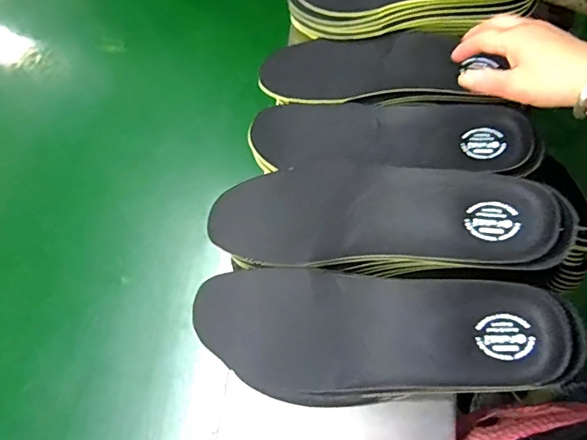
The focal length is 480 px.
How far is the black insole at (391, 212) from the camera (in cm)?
46.1
